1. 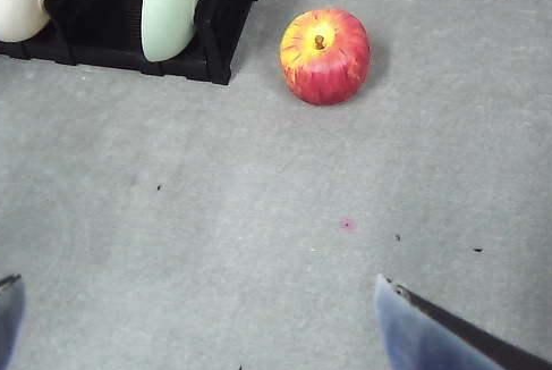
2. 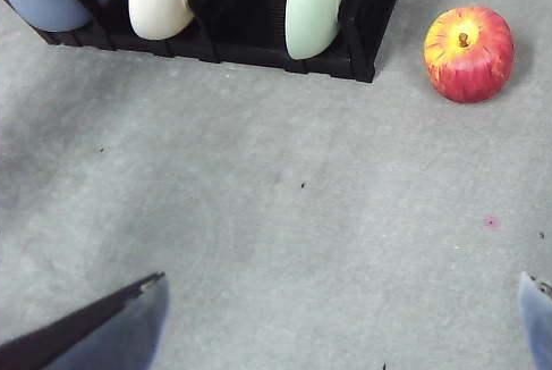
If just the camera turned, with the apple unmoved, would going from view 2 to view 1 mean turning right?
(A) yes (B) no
A
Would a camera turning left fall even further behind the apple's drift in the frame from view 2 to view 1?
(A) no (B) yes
A
